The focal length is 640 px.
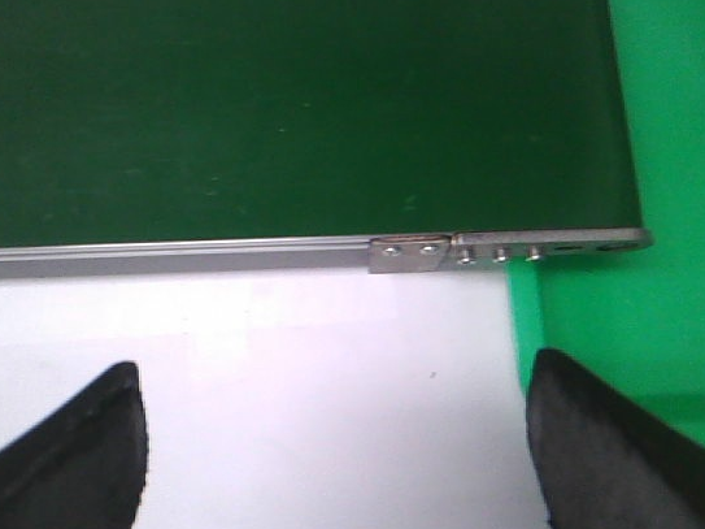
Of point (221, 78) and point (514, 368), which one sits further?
point (514, 368)

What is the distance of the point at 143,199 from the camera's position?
0.859 feet

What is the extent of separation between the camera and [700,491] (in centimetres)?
7.4

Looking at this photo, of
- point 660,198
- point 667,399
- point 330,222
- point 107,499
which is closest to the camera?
point 107,499

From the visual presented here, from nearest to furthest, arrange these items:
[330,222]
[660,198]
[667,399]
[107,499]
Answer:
[107,499] < [330,222] < [667,399] < [660,198]

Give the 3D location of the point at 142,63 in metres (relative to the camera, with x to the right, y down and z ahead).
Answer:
(-0.091, -0.087, 0.272)

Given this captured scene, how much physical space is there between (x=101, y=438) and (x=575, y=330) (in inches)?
10.81

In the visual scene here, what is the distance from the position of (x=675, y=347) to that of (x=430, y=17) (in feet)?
0.655

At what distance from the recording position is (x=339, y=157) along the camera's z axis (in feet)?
0.877

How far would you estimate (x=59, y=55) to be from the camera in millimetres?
271

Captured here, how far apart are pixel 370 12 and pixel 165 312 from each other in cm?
17.8

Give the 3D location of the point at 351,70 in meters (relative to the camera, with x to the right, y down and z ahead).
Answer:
(-0.001, -0.084, 0.274)

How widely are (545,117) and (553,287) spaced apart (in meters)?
0.095

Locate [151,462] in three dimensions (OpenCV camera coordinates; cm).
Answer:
(-9.7, 9.5, 31.3)

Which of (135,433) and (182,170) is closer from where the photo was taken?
(135,433)

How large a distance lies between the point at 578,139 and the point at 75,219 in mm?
211

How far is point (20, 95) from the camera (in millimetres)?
268

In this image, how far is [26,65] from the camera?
0.270 metres

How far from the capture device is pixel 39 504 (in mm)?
76

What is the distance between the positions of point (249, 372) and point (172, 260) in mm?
79

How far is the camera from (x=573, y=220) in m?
0.264

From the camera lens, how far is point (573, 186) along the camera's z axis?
267mm

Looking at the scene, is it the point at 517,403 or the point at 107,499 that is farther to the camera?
the point at 517,403
